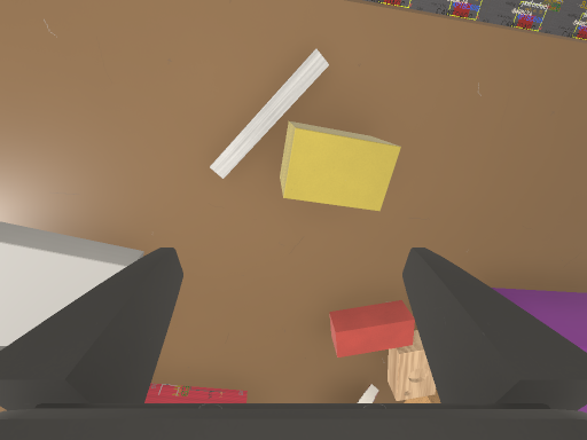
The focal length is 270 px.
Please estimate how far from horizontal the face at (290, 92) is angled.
0 deg
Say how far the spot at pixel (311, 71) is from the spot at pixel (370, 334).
8 inches
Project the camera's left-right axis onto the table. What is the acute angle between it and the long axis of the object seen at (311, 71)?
44 deg
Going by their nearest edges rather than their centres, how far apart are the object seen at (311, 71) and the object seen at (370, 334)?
6 inches
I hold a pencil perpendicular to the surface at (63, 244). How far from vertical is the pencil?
90 deg
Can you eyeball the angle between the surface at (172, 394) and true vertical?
0 deg
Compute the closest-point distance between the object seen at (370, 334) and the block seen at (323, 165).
4 inches
